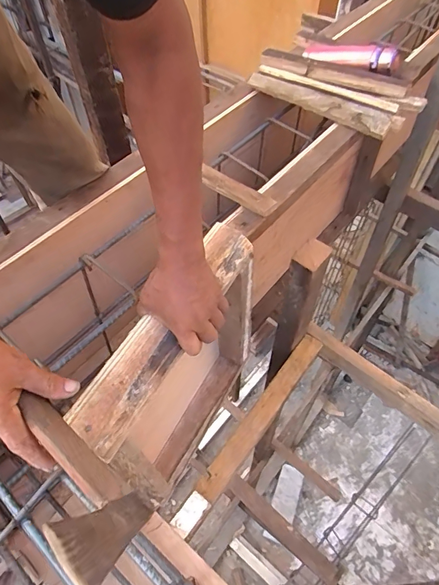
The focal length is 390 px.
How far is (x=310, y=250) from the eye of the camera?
741mm

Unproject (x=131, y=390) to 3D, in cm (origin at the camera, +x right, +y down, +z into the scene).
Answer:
(-10.7, 11.8, 47.6)

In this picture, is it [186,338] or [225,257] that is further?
[225,257]

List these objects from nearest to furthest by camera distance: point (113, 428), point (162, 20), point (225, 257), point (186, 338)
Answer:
point (162, 20) → point (113, 428) → point (186, 338) → point (225, 257)

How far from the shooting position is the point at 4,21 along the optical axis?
511 millimetres

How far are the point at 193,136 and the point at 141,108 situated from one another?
0.057 metres

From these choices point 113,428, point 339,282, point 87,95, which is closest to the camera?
point 113,428

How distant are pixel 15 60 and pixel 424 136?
1062 mm

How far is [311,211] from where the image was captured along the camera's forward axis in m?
1.002

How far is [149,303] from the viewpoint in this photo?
1.710ft

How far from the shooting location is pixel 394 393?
0.921 metres

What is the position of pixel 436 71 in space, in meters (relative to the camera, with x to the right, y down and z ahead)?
(0.562, -0.573, 1.023)

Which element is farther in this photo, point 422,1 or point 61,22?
point 422,1

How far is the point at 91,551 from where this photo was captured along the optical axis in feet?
1.013

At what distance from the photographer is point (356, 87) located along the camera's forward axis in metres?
0.879

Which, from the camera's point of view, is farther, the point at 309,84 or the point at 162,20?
the point at 309,84

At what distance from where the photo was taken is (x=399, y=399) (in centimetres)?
92.0

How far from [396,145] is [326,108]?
522mm

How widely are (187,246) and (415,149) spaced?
101.8cm

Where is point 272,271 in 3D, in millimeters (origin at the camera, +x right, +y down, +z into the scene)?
(136, -54, 1008)

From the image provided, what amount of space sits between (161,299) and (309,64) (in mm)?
711

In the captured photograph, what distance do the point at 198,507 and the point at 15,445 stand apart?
1.641 feet

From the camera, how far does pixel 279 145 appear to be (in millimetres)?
1108
